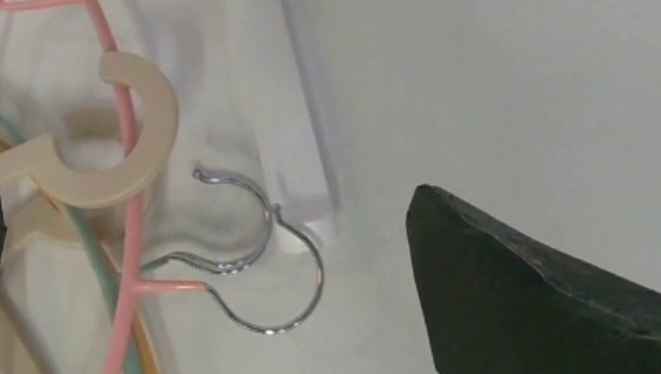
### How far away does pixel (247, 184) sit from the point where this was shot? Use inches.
Approx. 14.2 in.

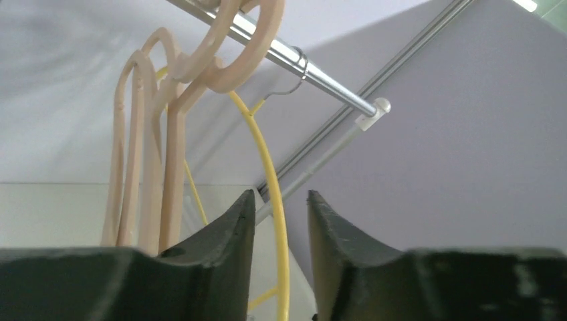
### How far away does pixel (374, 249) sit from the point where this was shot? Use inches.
Approx. 2.9 in.

